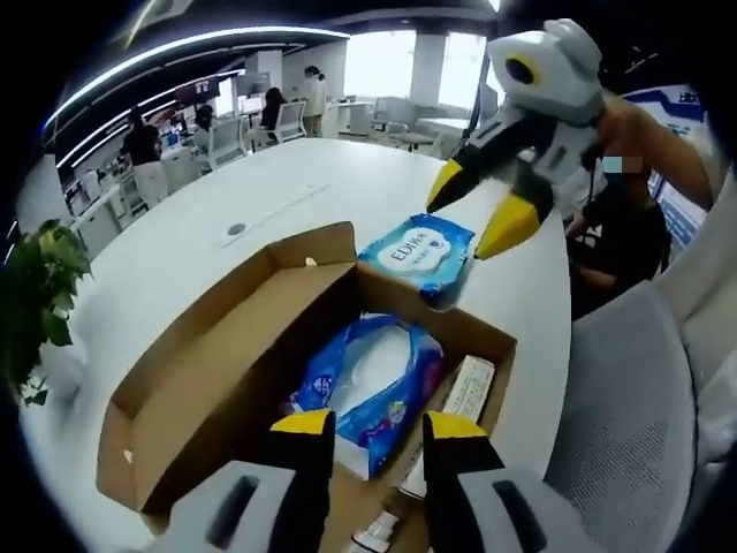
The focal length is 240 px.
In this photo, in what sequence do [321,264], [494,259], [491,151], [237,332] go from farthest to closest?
[494,259], [321,264], [237,332], [491,151]

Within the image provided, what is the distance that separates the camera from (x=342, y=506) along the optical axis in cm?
14.9

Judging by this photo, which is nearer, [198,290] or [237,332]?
[237,332]

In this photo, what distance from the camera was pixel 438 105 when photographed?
3042mm

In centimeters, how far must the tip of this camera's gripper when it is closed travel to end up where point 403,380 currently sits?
5.2

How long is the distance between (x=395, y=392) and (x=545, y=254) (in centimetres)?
44.0

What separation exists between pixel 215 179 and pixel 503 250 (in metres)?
0.891

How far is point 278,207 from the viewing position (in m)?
0.454

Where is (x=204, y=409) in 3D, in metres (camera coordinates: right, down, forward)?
(-0.118, 0.073, 0.120)

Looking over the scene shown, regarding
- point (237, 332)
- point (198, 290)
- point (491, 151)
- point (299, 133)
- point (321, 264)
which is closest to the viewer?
point (491, 151)

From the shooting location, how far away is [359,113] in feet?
11.291

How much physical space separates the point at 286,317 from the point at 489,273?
30.4 centimetres

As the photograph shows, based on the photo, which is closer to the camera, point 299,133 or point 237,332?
point 237,332

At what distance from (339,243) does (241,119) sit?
2.663m

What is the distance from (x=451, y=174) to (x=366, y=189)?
0.397 metres

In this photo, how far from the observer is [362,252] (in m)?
0.299

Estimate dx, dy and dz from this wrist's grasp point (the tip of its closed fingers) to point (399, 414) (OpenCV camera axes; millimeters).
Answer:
(17, 32, 39)

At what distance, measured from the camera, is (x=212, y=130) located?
4.732ft

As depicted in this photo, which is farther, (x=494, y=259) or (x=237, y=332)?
(x=494, y=259)

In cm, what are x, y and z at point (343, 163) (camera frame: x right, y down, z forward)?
(-11.0, -41.9, 64.9)

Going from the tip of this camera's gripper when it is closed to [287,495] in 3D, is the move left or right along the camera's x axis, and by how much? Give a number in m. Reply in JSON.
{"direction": "left", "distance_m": 0.021}

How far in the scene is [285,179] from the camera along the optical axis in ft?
1.850

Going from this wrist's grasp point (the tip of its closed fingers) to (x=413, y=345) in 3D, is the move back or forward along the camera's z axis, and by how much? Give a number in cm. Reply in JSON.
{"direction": "forward", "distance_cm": 6.7}

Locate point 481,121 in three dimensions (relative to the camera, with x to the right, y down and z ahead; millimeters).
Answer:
(388, -682, 676)

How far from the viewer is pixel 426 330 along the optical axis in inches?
8.33

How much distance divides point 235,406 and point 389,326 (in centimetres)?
14.5

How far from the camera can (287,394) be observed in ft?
0.587
